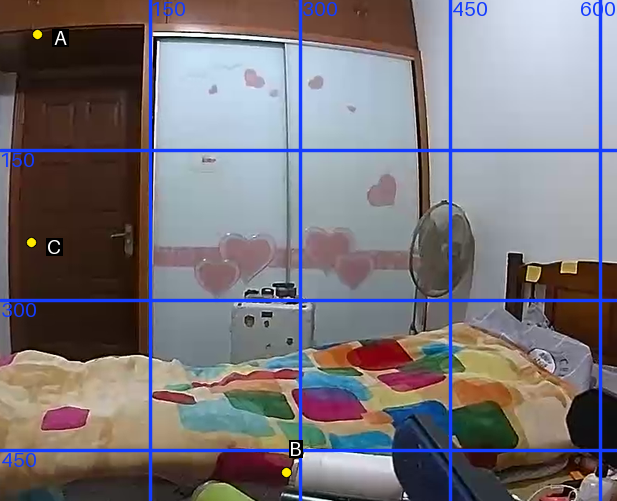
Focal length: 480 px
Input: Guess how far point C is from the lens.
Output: 2.690 m
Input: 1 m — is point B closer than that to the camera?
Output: yes
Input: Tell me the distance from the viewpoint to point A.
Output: 2.150 m
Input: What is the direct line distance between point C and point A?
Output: 1.319 m
